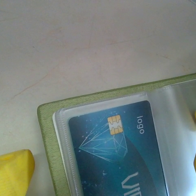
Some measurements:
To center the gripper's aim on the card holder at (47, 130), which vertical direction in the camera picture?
up
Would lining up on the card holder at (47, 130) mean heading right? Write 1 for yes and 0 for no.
0
